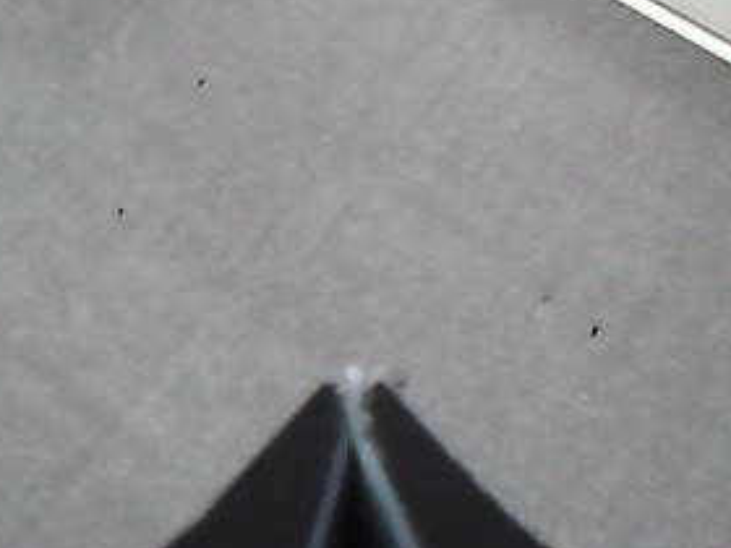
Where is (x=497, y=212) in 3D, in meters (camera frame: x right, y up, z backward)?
(0.058, 0.027, -0.515)

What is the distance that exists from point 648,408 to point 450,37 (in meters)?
0.190

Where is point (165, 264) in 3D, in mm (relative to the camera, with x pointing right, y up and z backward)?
(-89, 4, -526)

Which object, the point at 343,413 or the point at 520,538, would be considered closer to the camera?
the point at 520,538

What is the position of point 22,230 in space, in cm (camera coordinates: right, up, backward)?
(-15.7, 2.0, -53.8)

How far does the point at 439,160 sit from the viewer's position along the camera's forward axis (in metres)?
0.525

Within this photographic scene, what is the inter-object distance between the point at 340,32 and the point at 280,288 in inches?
5.03

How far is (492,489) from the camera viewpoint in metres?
0.482

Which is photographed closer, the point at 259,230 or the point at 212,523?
the point at 212,523

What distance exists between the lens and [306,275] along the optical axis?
51.7cm

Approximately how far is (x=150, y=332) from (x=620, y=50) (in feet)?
0.809

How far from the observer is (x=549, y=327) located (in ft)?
1.634

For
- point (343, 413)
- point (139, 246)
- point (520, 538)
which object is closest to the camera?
point (520, 538)

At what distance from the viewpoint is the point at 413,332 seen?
0.505 m

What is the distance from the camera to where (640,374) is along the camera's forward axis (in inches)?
19.23

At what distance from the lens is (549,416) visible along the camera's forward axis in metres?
0.488

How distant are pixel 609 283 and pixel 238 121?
18.3cm

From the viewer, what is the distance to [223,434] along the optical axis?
1.647 ft

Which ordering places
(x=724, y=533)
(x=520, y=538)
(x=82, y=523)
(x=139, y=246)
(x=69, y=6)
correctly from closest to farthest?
(x=520, y=538) < (x=724, y=533) < (x=82, y=523) < (x=139, y=246) < (x=69, y=6)

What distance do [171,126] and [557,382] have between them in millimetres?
212

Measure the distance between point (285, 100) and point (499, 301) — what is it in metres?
0.138

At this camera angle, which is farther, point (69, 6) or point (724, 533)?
point (69, 6)

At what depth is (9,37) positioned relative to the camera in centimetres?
56.9
